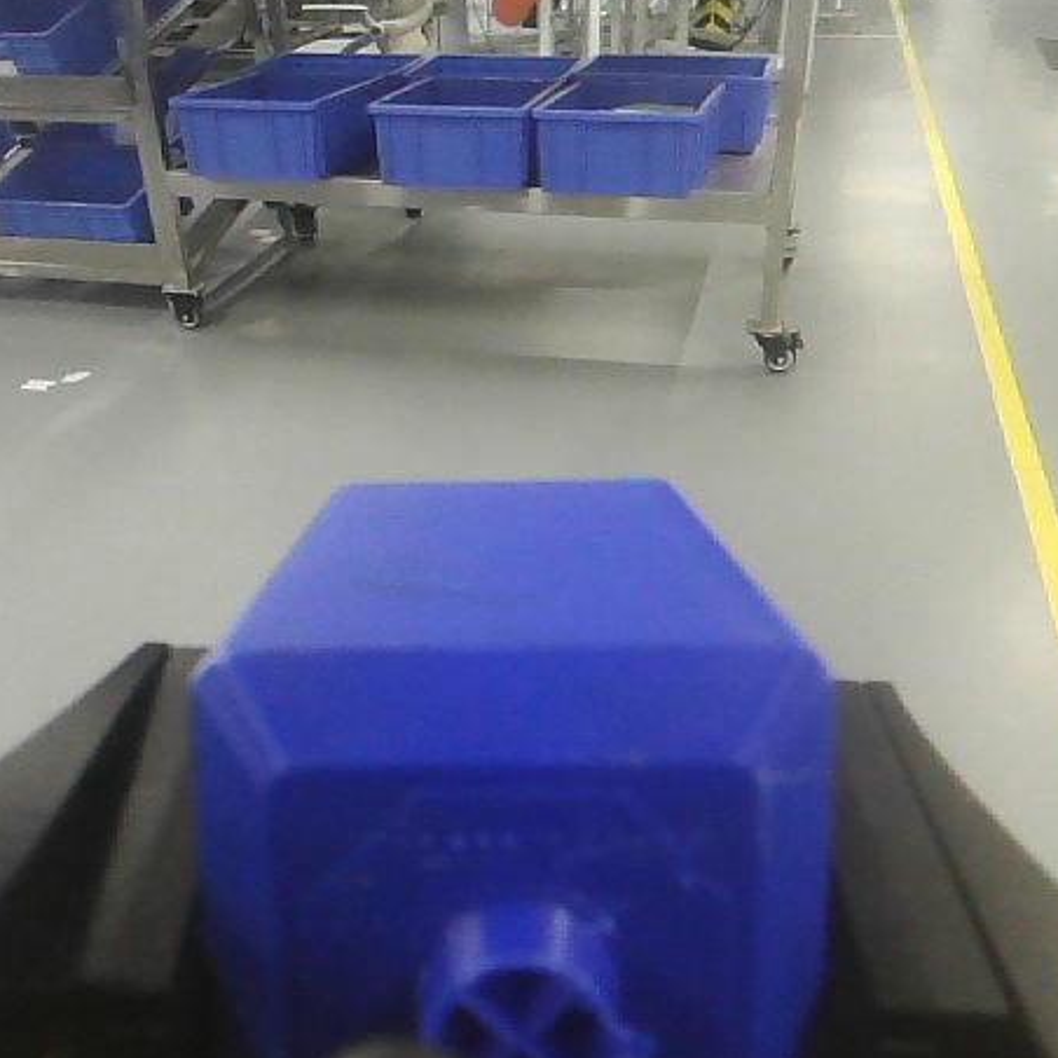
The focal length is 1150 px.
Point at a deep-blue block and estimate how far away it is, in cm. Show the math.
Pixel: (513, 731)
Opposite edges: (202, 793), (829, 793)
Size in the image = 829 - 202 = 627 px
Actual size ≈ 4.2 cm
Distance from the camera = focal length * actual size / size in the image = 1150 * 4.2 / 627 = 7.7 cm
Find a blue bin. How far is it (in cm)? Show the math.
Pixel: (457, 134)
Opposite edges: (378, 133), (530, 133)
Size in the image = 530 - 378 = 152 px
Actual size ≈ 33.1 cm
Distance from the camera = focal length * actual size / size in the image = 1150 * 33.1 / 152 = 250.4 cm
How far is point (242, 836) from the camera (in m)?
0.075
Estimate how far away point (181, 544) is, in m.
2.032
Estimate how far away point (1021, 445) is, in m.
2.196
